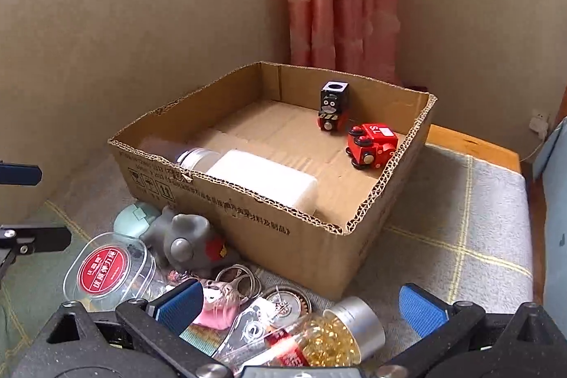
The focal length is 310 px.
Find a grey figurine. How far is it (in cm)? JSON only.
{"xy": [186, 240], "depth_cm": 20.3}
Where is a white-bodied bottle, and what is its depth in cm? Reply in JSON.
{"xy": [264, 180], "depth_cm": 23.0}
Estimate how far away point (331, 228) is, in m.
0.164
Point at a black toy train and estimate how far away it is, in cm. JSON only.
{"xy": [333, 110], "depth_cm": 33.6}
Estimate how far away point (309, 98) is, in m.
0.396
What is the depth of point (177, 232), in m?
0.205
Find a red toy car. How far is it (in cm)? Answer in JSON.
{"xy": [372, 145], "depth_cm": 28.5}
